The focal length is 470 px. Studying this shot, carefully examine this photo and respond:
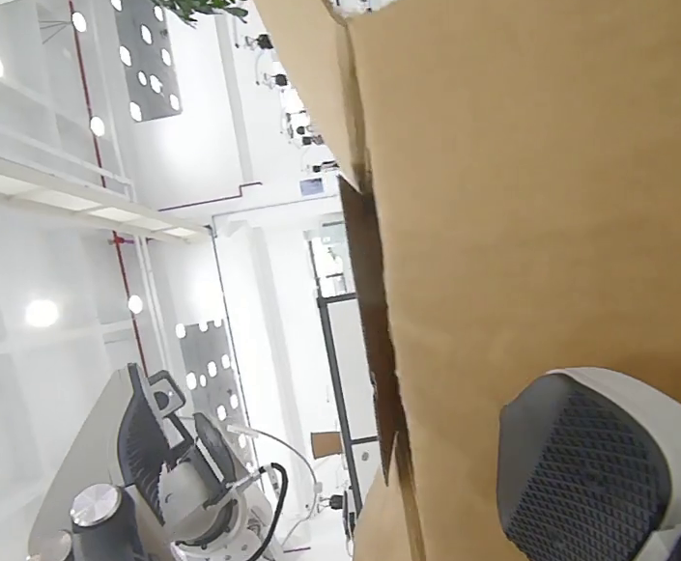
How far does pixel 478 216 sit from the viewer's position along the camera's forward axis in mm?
137

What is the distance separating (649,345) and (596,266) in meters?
0.026

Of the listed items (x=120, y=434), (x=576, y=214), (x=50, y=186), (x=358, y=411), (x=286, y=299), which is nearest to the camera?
(x=120, y=434)

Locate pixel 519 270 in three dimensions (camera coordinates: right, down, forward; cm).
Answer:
(5.1, -0.1, 13.4)

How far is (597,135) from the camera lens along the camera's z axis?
0.122 meters

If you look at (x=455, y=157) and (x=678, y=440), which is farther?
(x=455, y=157)

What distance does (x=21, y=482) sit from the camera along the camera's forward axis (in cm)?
403.7

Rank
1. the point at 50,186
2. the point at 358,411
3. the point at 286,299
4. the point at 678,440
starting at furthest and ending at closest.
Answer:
the point at 286,299, the point at 50,186, the point at 358,411, the point at 678,440

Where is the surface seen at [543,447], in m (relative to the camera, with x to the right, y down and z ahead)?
(0.037, 0.032, 0.083)

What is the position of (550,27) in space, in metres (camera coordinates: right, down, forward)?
(0.056, -0.068, 0.124)

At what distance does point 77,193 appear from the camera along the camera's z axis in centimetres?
474.6

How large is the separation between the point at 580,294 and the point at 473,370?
39 millimetres

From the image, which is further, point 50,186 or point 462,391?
point 50,186

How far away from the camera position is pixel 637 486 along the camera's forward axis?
2.61 inches

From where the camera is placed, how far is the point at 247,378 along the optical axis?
642.5cm

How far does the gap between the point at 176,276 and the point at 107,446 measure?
6.740m

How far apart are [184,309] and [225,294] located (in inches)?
23.44

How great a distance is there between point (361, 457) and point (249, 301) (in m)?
5.469

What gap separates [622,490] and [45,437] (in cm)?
539.9

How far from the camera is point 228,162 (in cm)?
613.1

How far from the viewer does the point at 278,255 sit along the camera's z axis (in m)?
6.366

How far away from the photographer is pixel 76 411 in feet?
15.924

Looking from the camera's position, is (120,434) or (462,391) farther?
(462,391)
